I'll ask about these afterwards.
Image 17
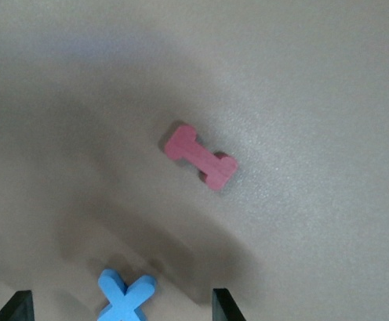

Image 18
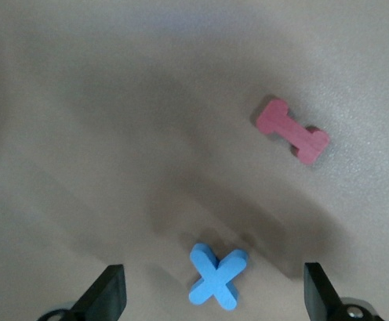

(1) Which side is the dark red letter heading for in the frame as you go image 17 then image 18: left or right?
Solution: right
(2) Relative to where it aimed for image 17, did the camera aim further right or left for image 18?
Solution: left
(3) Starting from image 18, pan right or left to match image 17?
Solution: right
